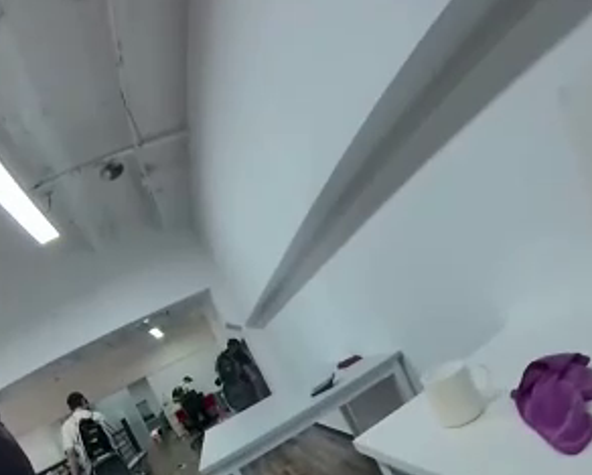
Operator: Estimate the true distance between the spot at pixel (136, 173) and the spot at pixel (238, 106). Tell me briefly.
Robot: Around 1.89 m, point to point.
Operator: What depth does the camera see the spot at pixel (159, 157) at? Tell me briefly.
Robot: Roughly 2.93 m.
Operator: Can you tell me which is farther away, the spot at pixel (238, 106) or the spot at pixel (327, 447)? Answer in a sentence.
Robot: The spot at pixel (327, 447) is the farther one.
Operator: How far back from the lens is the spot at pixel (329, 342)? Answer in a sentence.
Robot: I'd say 1.91 m.
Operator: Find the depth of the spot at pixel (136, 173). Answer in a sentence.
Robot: It's about 3.04 m away.
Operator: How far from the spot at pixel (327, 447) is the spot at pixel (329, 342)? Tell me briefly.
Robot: Roughly 1.10 m in a straight line.
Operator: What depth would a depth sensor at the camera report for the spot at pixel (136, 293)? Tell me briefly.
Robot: 3.48 m from the camera.
